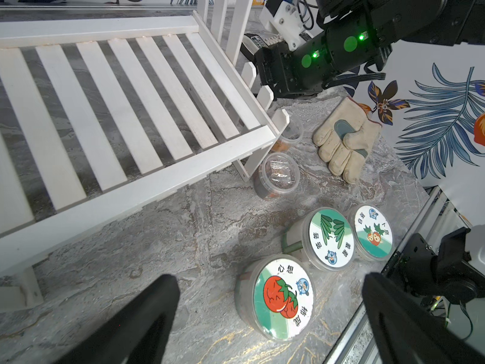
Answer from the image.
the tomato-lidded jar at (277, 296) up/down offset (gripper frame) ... down by 136 millimeters
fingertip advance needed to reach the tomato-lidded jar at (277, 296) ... 85 millimeters
